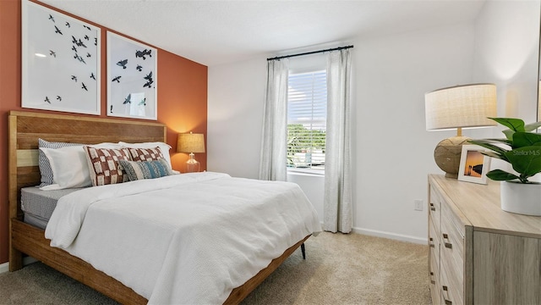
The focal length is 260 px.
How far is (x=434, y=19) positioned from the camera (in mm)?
2709

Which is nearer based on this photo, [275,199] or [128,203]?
[128,203]

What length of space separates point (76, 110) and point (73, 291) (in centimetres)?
176

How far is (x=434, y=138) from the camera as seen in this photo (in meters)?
2.89

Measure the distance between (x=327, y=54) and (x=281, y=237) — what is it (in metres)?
2.53

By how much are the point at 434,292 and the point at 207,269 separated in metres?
1.40

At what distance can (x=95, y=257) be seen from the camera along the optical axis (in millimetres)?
1573

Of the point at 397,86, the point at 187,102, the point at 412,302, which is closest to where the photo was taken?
the point at 412,302

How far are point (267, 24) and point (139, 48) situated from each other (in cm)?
171

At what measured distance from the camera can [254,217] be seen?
1781 millimetres

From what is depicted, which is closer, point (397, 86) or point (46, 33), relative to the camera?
point (46, 33)

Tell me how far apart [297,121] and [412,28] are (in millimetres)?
1744

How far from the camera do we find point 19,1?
232 centimetres

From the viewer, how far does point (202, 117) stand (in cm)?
438

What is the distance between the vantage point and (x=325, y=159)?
3396 millimetres

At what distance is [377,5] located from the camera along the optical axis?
245 centimetres

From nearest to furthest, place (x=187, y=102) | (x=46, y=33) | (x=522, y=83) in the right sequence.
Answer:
(x=522, y=83)
(x=46, y=33)
(x=187, y=102)

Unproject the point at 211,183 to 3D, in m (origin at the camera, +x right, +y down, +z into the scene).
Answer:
(-0.57, 0.30, 2.52)

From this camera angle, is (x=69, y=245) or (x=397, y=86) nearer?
(x=69, y=245)

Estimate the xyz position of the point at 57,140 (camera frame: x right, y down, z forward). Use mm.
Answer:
(-2057, -119, 2523)

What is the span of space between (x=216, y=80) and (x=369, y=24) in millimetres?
2514

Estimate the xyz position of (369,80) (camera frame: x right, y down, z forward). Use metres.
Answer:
(1.22, -0.89, 3.21)

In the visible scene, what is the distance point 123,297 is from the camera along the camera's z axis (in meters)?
1.48
